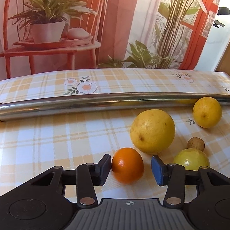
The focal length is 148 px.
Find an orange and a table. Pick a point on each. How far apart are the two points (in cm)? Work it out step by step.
Orange: pixel (127, 165), depth ≈ 14.6 cm
Table: pixel (34, 139), depth ≈ 17.1 cm
Offset in the image plane ≈ 12.9 cm
Depth offset = 17.1 - 14.6 = 2.5 cm
Distance = √(offset in the image plane² + depth offset²) = √(12.9² + 2.5²) = 13.1 cm
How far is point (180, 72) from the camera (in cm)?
39.9
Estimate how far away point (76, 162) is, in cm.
16.6
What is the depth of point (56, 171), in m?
0.086
